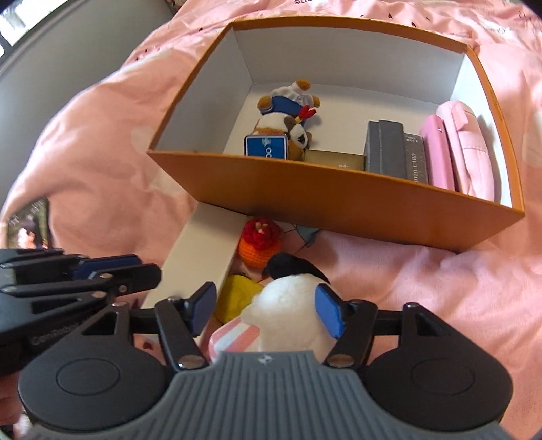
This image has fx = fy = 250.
Question: If I'm looking through this camera, how far away is the orange box at (331, 199)?
Answer: 18.8cm

Question: Could you figure out which of the spot at pixel (297, 107) and the spot at pixel (337, 87) is farther away?
Answer: The spot at pixel (337, 87)

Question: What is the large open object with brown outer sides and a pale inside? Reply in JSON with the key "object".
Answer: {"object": "box"}

Question: distance camera the spot at pixel (393, 86)
Answer: 27.8cm

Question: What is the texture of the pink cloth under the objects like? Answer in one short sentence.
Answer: The pink cloth is wrinkled, with soft folds.

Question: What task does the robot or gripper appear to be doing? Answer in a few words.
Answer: Sorting items into a box

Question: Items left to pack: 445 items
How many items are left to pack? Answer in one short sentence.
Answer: There are 445 items left to pack.

